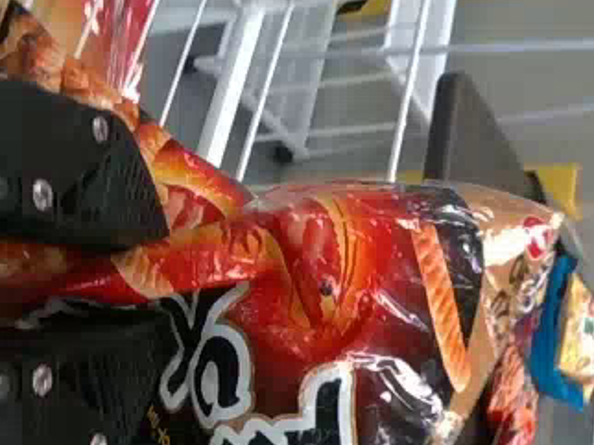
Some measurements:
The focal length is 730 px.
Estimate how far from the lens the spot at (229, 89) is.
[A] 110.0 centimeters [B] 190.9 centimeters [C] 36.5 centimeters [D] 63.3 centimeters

[C] 36.5 centimeters

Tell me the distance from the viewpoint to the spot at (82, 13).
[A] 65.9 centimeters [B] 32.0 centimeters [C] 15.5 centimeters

[B] 32.0 centimeters

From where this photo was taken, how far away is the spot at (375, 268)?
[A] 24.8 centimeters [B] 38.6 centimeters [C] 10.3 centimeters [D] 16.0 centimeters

[D] 16.0 centimeters

